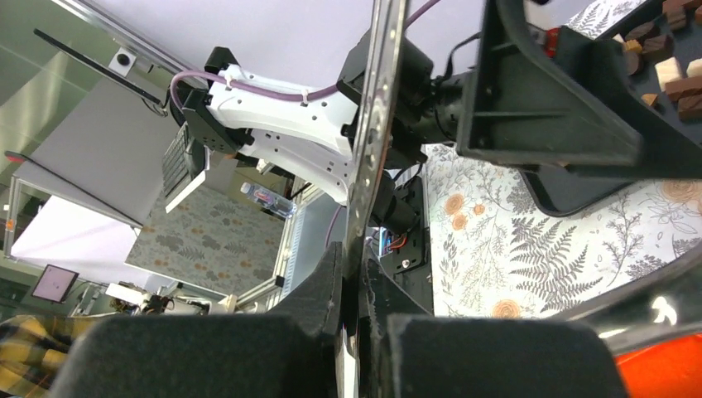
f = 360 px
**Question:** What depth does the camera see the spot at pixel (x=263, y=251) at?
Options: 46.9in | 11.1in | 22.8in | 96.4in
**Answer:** 96.4in

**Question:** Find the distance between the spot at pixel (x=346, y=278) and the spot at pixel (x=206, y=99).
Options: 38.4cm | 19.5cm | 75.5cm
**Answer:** 38.4cm

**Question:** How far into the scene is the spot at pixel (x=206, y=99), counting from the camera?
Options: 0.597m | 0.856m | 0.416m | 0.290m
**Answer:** 0.416m

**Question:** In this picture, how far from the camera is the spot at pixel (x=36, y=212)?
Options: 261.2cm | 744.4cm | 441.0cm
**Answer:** 261.2cm

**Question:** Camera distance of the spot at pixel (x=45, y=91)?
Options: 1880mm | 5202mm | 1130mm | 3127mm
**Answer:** 3127mm

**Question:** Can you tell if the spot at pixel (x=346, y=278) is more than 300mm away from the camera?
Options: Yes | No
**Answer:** No

